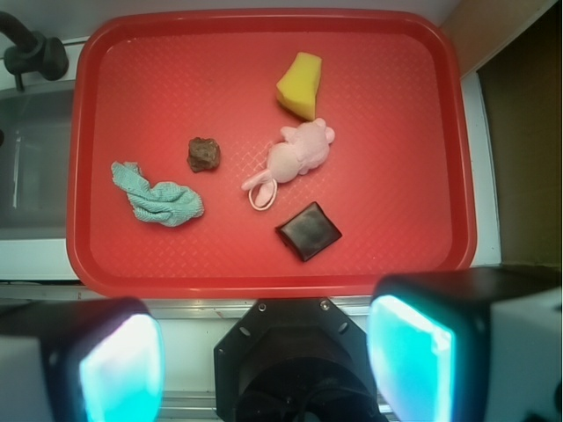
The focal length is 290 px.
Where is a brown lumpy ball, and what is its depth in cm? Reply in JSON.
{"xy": [203, 153], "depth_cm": 26.8}
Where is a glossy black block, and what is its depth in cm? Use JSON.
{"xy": [309, 230], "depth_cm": 27.1}
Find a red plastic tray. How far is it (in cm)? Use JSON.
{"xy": [263, 272], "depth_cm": 28.7}
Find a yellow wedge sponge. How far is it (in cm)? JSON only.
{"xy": [301, 85], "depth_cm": 26.9}
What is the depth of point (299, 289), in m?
0.275
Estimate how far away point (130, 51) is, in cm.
30.6
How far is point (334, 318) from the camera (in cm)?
25.9
